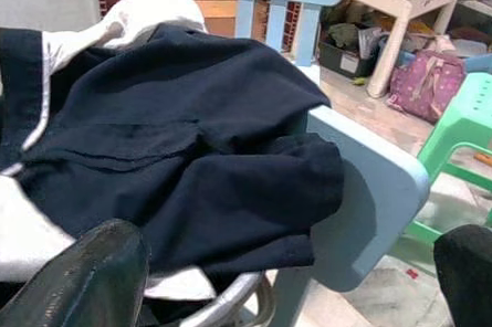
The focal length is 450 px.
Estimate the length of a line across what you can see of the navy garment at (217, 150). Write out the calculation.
Physical size ≈ 29.7 cm
Opposite edges: (2, 142), (338, 155)
Apparent size = sqrt((338 - 2)^2 + (155 - 142)^2) = 336 px
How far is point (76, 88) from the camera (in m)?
0.405
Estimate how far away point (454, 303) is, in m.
0.095
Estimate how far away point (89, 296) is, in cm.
7.0
